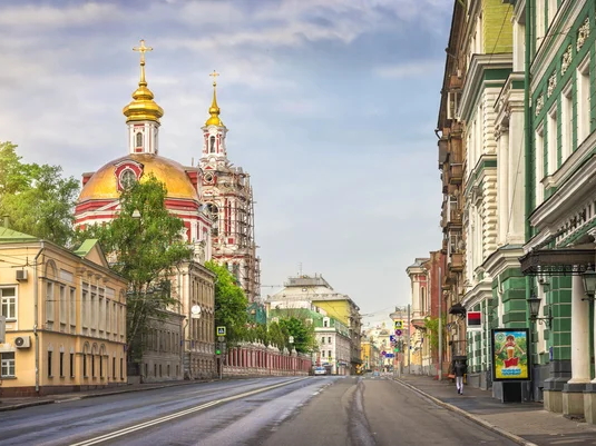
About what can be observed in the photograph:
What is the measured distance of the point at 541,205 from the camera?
2659 centimetres

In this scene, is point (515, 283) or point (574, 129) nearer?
point (574, 129)

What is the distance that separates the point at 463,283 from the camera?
59.6m

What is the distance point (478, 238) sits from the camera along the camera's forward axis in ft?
162

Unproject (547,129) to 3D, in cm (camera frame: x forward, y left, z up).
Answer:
(2944, -624, 234)

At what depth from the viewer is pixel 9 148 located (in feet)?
260

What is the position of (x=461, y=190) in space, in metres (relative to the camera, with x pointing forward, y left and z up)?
(61.63, -8.57, 1.69)

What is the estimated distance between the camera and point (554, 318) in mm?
28044

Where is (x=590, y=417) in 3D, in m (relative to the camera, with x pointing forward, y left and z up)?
(23.34, -5.80, -3.86)

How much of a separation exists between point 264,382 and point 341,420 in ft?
146

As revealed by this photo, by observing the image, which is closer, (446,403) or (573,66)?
(573,66)

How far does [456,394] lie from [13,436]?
25379 mm

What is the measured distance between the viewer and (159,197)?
247 ft

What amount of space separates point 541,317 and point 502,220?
1038 centimetres

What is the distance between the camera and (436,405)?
3678cm

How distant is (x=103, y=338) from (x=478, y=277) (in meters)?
24.6

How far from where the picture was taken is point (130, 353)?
247ft

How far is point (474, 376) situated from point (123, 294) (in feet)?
85.3

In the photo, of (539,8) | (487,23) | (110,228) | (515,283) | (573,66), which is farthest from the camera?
(110,228)

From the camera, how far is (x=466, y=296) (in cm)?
5362

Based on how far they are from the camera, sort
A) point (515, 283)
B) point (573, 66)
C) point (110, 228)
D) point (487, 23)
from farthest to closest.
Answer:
point (110, 228)
point (487, 23)
point (515, 283)
point (573, 66)

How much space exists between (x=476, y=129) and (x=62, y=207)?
36.5 metres

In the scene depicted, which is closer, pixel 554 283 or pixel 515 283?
pixel 554 283
